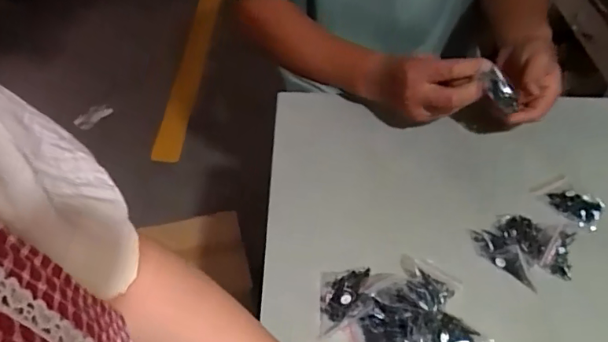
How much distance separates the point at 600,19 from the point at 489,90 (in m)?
0.615

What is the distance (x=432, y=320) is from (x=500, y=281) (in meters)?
0.097

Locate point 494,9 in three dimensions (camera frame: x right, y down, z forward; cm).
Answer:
(31.2, -26.4, 83.4)

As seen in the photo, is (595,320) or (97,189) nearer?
(97,189)

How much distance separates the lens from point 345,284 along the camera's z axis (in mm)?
507

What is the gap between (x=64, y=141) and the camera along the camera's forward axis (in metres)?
0.308

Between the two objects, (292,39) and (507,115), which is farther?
(292,39)

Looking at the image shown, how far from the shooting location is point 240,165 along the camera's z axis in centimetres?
163.8

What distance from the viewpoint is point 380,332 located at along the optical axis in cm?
48.2

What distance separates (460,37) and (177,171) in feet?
3.598

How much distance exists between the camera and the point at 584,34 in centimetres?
107.5

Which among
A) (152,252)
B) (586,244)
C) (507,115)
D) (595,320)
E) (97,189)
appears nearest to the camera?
(97,189)

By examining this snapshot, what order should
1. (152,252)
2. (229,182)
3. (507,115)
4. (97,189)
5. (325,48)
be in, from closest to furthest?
(97,189) → (152,252) → (507,115) → (325,48) → (229,182)

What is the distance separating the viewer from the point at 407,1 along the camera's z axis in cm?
98.1

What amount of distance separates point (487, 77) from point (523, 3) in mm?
287

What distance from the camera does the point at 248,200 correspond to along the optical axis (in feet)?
5.254

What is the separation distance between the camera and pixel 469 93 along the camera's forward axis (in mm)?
590

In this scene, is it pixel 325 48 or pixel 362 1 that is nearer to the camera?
pixel 325 48

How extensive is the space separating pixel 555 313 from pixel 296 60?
1.771 feet

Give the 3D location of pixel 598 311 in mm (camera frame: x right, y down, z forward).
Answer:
(298, 142, 509)

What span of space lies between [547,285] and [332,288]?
227 millimetres

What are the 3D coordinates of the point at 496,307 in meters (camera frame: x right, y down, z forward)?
(0.195, 0.138, 0.510)

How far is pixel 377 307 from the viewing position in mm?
488
